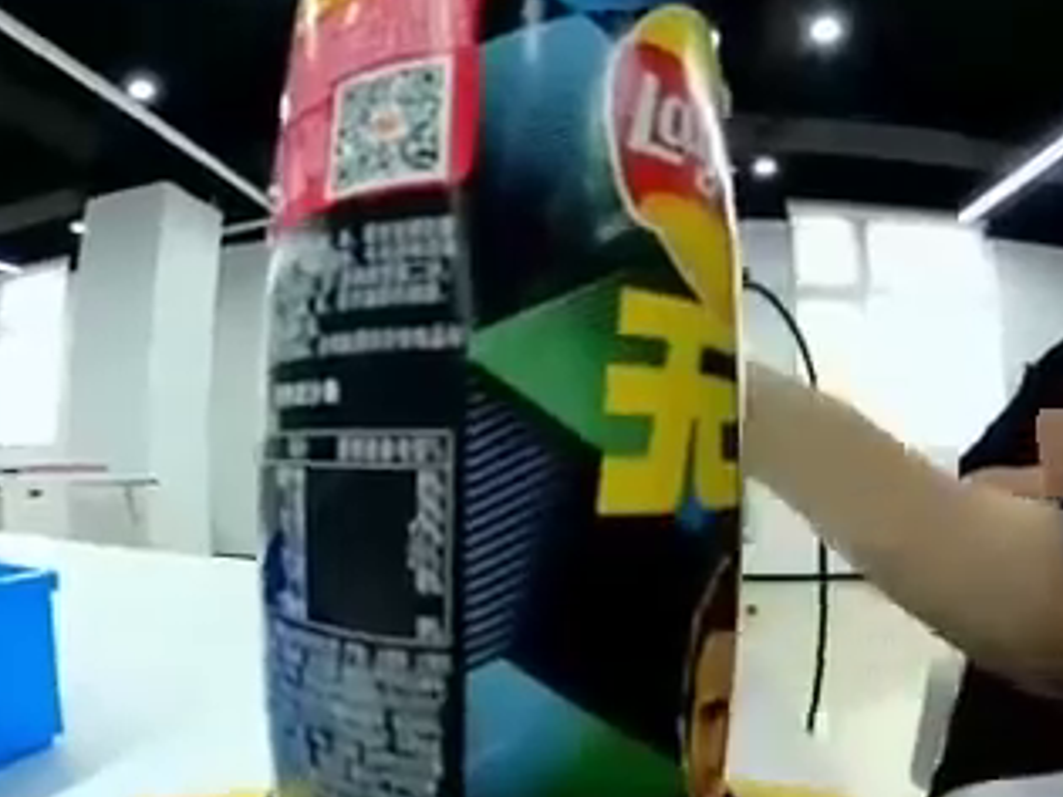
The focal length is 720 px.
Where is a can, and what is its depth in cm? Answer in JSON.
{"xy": [497, 440], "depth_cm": 6.8}
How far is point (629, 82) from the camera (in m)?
0.071
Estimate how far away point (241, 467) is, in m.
4.885
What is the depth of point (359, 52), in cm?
7.1
